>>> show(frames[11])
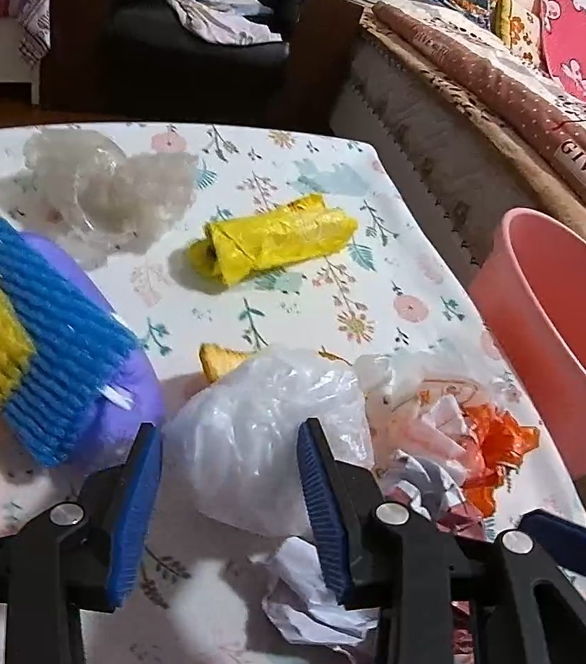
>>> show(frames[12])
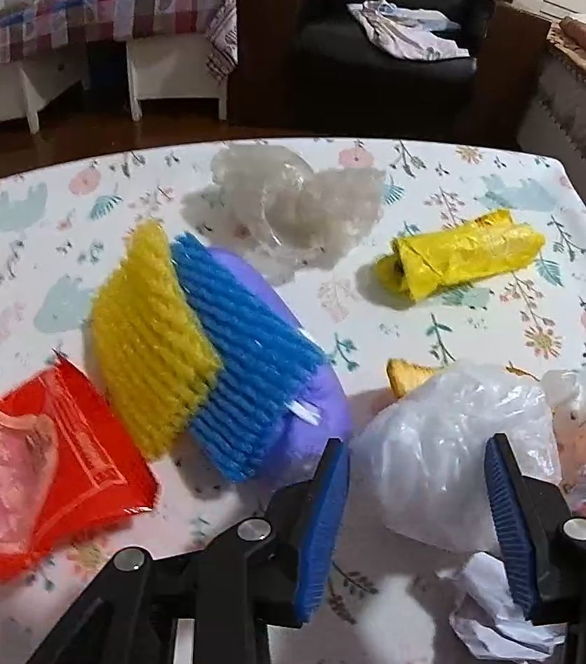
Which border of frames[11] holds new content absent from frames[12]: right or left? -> right
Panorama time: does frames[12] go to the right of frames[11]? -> no
